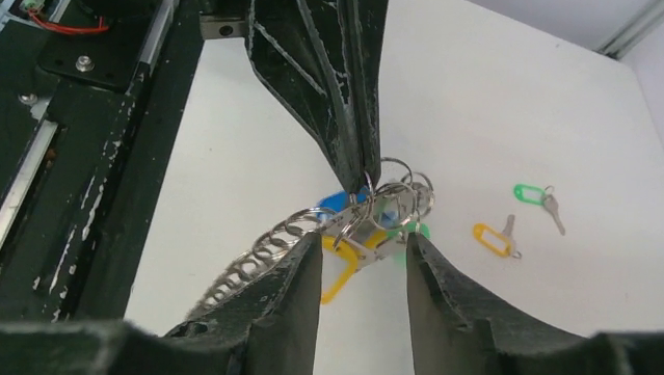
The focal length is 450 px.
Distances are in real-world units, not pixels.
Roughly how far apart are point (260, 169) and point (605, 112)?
559 millimetres

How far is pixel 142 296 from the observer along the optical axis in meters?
0.346

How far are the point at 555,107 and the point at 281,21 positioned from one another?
0.567 meters

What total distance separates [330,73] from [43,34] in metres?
0.374

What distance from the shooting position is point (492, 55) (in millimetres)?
637

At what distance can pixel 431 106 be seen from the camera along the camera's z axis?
0.545 meters

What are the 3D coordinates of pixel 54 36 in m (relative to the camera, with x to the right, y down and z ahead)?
(-0.246, -0.134, 0.418)

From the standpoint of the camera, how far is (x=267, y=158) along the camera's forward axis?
1.432 feet

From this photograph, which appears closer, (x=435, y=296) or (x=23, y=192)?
(x=435, y=296)

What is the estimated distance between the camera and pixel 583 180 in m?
0.574

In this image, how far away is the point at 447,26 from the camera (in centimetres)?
63.4

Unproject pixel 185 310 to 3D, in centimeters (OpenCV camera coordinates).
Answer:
(-11.1, 9.4, 35.0)

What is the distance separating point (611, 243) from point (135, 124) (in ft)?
1.824

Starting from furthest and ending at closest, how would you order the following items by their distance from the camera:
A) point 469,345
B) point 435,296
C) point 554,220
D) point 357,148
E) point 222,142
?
point 554,220, point 222,142, point 357,148, point 435,296, point 469,345

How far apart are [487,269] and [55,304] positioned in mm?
378

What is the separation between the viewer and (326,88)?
169 millimetres

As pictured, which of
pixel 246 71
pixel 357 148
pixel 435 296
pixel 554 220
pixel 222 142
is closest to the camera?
pixel 435 296

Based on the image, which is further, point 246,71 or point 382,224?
point 246,71

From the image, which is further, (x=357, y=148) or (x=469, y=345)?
(x=357, y=148)

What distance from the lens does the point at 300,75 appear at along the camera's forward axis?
0.195 m

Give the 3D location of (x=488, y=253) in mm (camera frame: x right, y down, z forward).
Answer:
(168, 71, 466)

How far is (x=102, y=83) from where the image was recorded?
1.350 ft

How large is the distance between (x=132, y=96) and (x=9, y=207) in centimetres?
13.5
